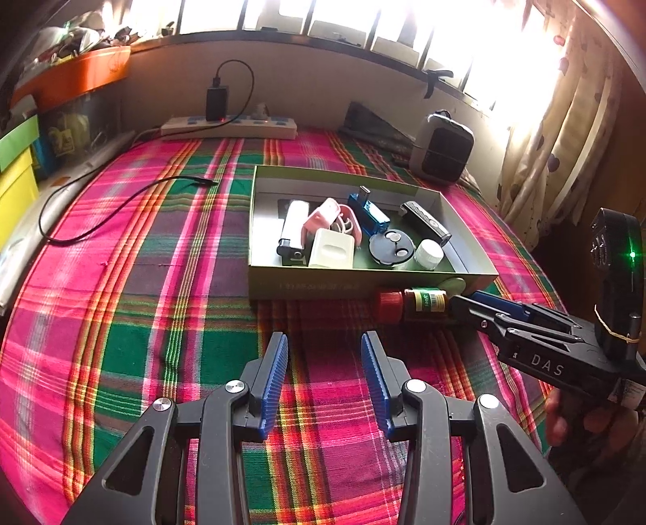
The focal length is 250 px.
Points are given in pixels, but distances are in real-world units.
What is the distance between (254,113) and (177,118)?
0.158 meters

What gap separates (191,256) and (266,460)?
0.528ft

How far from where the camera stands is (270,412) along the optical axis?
2.92 inches

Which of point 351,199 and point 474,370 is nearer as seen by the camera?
point 474,370

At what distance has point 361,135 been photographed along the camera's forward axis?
493mm

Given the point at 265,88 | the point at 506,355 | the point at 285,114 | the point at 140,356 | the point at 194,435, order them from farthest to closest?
the point at 285,114
the point at 265,88
the point at 140,356
the point at 506,355
the point at 194,435

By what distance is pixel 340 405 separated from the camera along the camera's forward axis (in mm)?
137

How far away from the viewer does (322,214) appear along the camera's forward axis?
0.208 meters

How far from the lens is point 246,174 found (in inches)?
11.33

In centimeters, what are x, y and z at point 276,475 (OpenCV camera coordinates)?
(-2.5, 10.8, 10.0)

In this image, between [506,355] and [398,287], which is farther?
[398,287]

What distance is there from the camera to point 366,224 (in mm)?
249

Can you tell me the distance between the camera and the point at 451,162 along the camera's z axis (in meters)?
0.389

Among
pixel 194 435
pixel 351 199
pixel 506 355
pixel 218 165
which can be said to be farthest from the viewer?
pixel 218 165

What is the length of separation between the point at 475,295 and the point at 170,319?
24.7 centimetres

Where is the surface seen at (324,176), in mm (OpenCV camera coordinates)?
(2, -108, 259)

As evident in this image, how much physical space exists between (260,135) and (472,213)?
40.9cm

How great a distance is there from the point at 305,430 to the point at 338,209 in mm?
189

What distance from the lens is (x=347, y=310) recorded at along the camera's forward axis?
18.5cm

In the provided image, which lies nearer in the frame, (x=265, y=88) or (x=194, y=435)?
(x=194, y=435)

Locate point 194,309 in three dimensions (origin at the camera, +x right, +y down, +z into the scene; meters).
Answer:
(-0.089, 0.024, 0.155)

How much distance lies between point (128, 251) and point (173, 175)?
0.137 metres

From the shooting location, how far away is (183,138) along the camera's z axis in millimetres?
343
